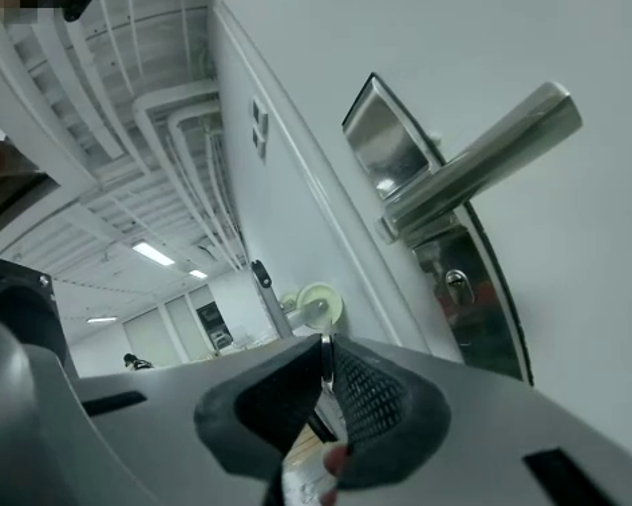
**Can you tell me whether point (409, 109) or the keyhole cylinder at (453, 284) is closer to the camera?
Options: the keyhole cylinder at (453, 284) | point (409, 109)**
point (409, 109)

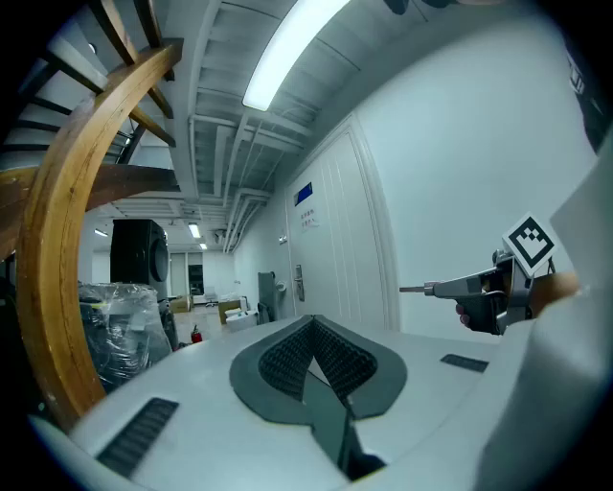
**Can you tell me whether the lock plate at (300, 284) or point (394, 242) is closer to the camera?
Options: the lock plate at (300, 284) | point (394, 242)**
point (394, 242)

